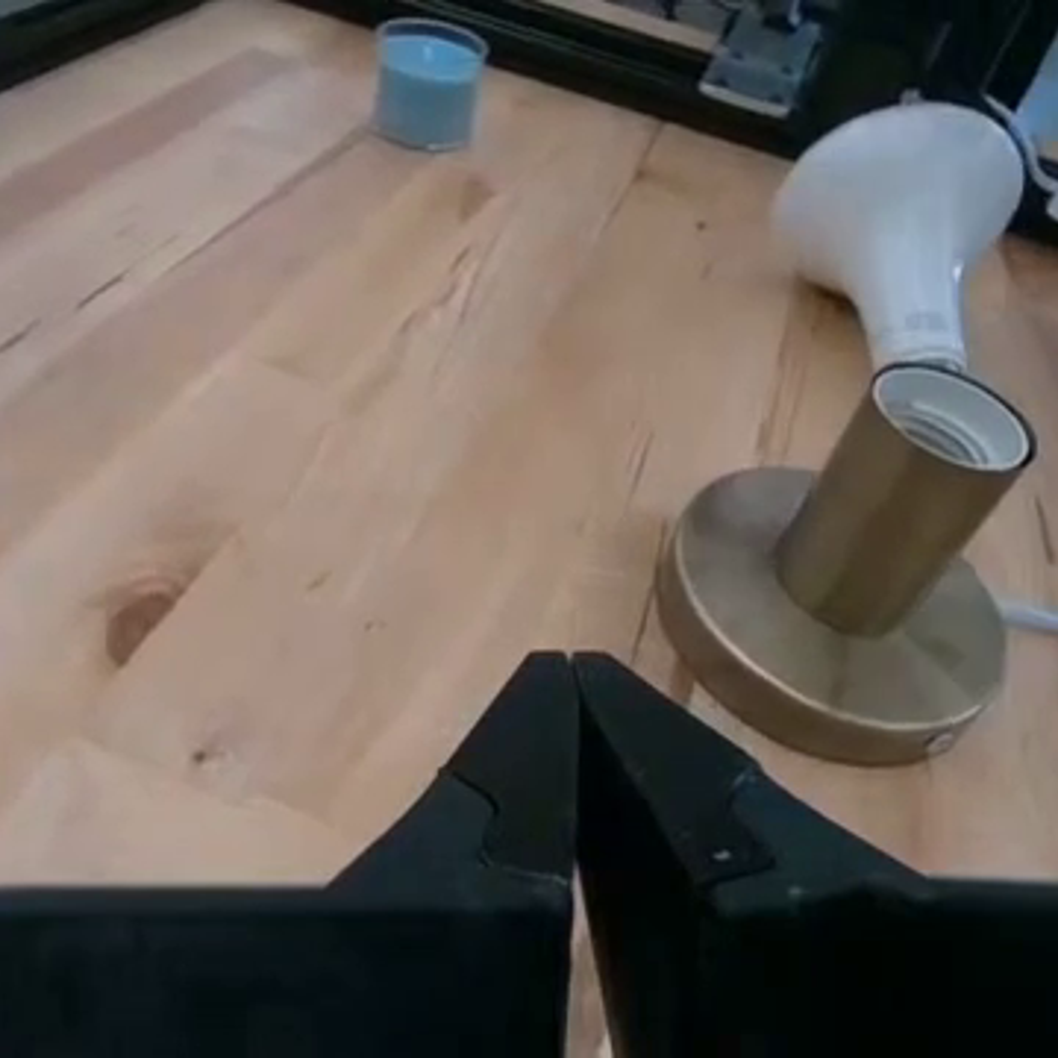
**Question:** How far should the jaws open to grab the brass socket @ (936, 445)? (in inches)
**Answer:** around 1.5 inches

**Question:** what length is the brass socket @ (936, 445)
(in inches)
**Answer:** around 2.8 inches

